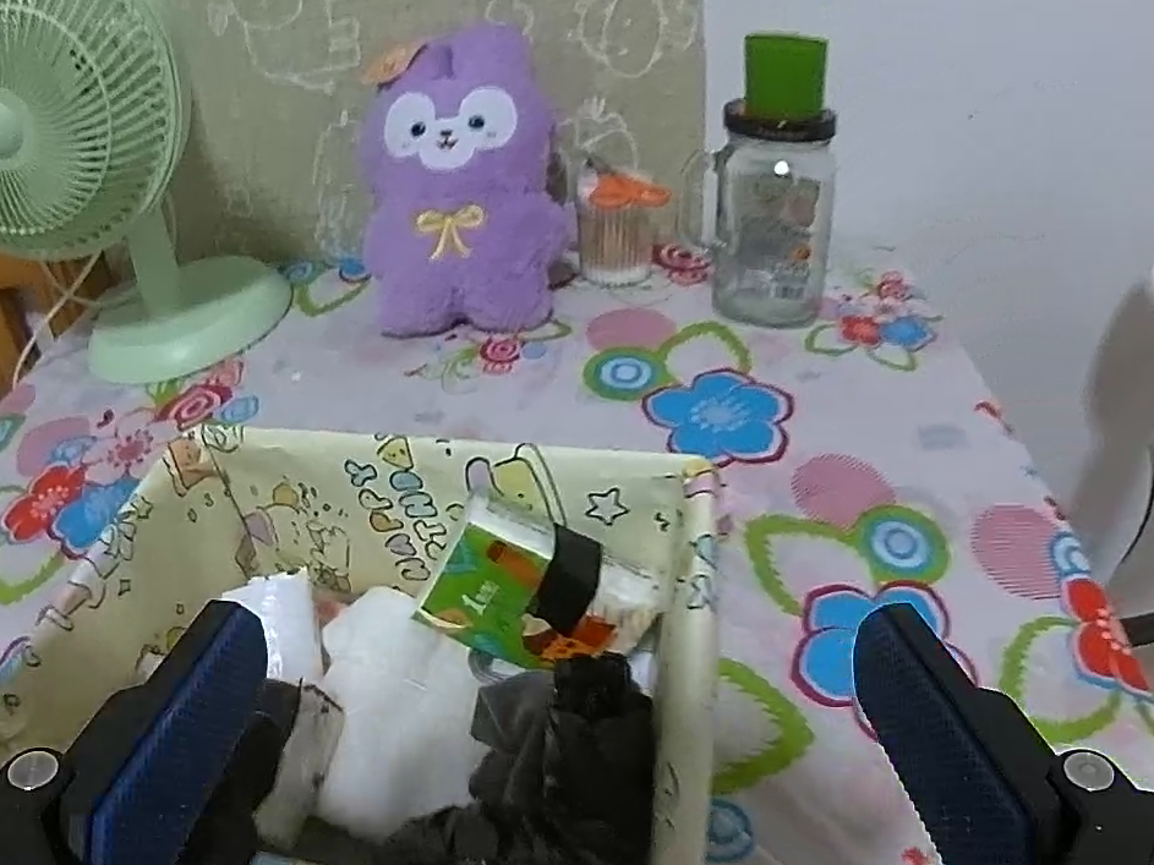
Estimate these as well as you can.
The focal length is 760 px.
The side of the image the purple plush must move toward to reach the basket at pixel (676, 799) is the right.
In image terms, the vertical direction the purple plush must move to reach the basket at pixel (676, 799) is down.
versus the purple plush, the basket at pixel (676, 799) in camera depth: closer
